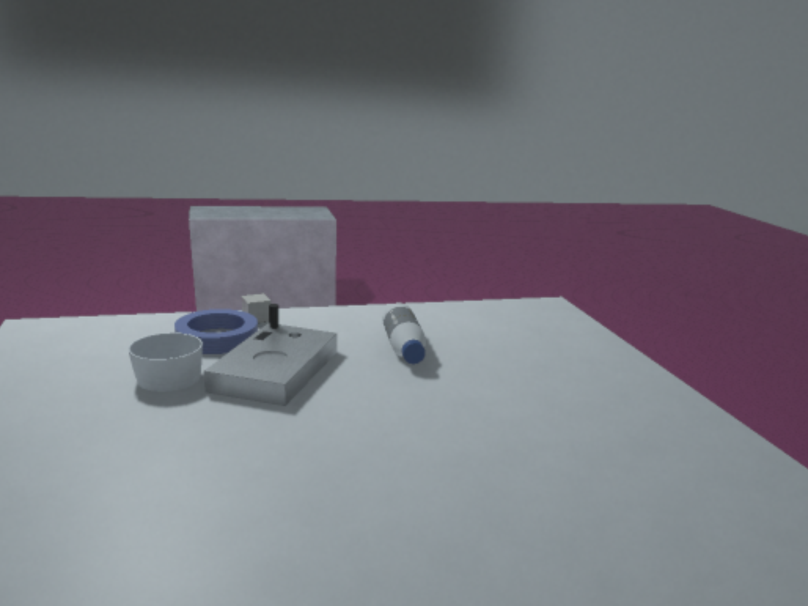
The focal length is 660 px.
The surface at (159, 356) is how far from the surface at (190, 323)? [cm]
11
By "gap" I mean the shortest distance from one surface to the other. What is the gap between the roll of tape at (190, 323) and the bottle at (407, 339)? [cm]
18
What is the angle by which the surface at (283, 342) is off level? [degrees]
1
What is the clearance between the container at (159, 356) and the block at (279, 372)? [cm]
2
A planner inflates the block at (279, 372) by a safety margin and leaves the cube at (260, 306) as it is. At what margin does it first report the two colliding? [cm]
7
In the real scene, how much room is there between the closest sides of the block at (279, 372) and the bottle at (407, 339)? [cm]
7
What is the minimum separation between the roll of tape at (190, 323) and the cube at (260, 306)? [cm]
1
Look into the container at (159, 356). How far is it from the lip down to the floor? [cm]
4
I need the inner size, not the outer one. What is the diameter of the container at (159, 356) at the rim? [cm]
8
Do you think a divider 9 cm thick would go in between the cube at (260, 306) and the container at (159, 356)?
yes
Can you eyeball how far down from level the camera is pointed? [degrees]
19
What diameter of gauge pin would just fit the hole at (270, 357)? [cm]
4
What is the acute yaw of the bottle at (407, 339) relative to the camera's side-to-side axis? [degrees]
80
